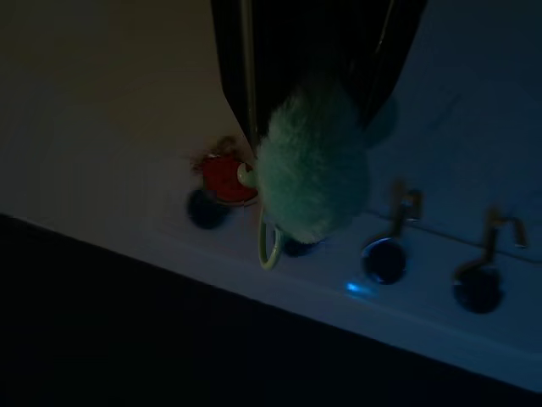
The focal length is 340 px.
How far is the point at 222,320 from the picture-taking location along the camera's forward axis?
0.201 metres

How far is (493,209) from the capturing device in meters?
0.181

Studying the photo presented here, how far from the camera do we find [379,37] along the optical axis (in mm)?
63

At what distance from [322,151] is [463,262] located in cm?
15.9

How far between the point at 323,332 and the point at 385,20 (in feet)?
0.572

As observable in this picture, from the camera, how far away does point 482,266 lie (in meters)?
0.187

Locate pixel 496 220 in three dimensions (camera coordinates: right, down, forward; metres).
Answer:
(0.123, 0.006, 0.182)

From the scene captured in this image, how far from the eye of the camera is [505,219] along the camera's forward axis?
0.597ft

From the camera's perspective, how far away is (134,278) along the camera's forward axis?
0.205 metres

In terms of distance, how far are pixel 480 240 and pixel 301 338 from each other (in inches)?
4.53

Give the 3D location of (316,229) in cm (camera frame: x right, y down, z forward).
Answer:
(1.0, 0.4, 7.5)

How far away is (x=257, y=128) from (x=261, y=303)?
0.147 metres

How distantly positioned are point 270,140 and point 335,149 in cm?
1.4

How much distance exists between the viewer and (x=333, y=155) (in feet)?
0.224

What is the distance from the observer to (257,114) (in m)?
0.072

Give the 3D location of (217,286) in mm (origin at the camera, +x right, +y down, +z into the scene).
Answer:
(-33, 47, 204)

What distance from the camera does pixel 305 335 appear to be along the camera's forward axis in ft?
0.650

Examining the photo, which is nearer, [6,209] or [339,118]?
[339,118]

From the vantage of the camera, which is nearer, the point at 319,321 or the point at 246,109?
the point at 246,109

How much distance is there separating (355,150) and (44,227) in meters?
0.215
